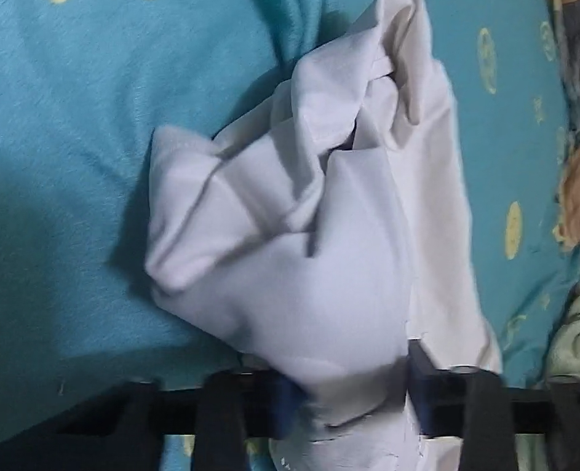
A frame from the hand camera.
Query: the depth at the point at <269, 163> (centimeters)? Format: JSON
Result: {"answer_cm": 14.5}
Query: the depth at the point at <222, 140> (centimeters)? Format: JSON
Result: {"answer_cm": 17.0}
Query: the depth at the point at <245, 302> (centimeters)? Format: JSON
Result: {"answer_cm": 12.5}
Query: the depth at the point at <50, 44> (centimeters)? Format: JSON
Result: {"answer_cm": 12.9}
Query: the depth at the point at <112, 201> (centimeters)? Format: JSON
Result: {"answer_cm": 14.7}
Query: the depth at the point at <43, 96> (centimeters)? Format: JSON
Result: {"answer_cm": 12.9}
